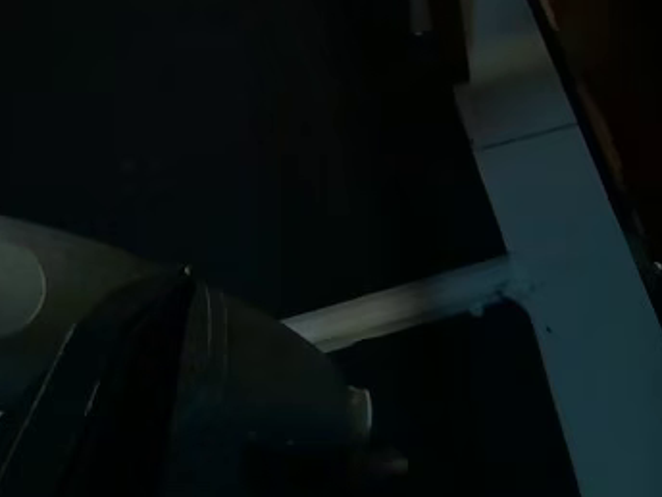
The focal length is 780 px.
Pixel [20, 442] lies at roughly 3.0 inches from the camera.
Of the two, pixel [614, 170] and pixel [483, 106], the one nearest the camera is pixel [614, 170].
Pixel [18, 268] appears at a camera distance of 14.4 inches.
